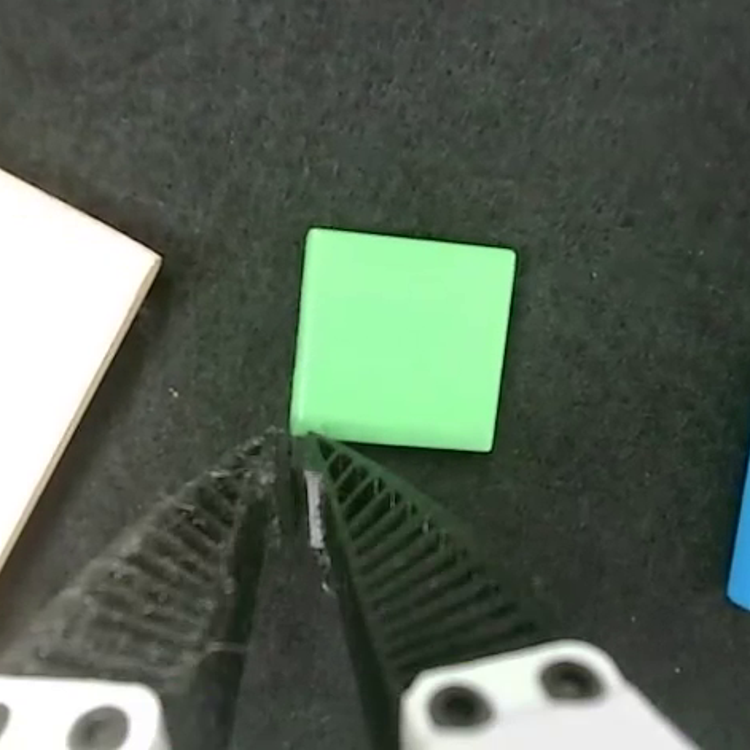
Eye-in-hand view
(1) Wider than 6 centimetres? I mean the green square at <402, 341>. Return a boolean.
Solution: False
